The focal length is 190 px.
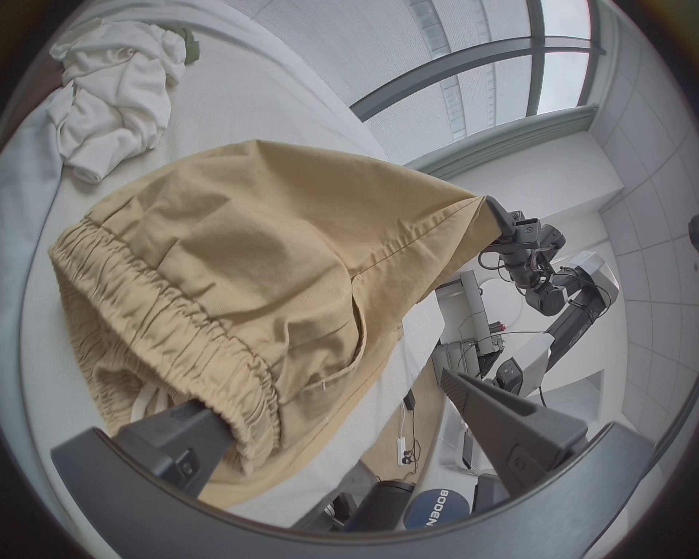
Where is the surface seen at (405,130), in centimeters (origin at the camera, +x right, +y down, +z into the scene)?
(46.0, -120.8, 124.3)

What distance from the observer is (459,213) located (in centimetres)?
20.7

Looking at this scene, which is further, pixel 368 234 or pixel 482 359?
pixel 482 359

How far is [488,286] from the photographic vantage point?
6.850ft

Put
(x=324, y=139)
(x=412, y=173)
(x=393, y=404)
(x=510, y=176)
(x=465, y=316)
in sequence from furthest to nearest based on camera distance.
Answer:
(x=465, y=316), (x=510, y=176), (x=324, y=139), (x=393, y=404), (x=412, y=173)

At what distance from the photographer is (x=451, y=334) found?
2.40 metres

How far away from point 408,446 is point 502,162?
276.9 cm

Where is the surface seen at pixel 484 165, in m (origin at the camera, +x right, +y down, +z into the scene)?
(1.441, -1.207, 1.541)

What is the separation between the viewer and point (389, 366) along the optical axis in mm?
340

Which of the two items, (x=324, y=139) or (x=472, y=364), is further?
(x=472, y=364)

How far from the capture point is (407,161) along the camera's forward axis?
1600 mm

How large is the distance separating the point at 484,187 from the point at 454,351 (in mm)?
1927

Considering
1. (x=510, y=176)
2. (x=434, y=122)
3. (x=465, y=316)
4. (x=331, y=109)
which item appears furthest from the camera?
(x=465, y=316)

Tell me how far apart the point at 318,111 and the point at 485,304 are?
2.63 m

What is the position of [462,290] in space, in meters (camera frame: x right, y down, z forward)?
(1.530, 0.143, 2.316)

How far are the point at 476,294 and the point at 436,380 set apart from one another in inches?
46.88

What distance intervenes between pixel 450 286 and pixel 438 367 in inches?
42.77

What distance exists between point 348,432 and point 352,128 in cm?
104.5

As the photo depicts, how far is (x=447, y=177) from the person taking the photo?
1.72 metres

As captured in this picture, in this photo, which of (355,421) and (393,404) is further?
(393,404)

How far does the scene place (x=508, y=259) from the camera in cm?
26.4

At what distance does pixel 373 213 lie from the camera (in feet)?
0.63

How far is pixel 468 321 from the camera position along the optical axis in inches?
89.82
